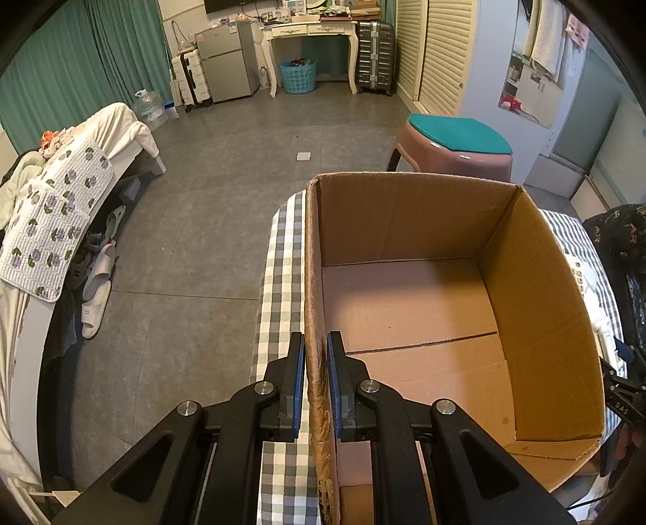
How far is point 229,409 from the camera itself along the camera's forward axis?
65mm

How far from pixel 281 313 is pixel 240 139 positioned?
5.115ft

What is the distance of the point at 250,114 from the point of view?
5.329 feet

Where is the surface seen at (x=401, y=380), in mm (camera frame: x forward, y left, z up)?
(190, -75, -88)

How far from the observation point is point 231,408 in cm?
6.5

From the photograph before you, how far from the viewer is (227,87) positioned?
175.8cm

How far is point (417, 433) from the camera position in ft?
0.197

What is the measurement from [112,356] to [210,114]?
6.818 ft

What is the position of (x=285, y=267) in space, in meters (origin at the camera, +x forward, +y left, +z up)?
(0.259, 0.029, 0.011)

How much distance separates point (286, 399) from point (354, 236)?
0.162 metres

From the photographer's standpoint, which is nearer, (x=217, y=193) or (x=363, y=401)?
(x=363, y=401)

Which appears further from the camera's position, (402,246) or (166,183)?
(166,183)

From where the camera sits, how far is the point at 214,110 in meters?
1.814

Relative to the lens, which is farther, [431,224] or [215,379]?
[215,379]

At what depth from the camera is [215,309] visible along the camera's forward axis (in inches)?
31.93

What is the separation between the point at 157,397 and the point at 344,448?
2.608 feet

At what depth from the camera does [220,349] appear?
74.0 cm

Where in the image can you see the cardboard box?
(537,307)
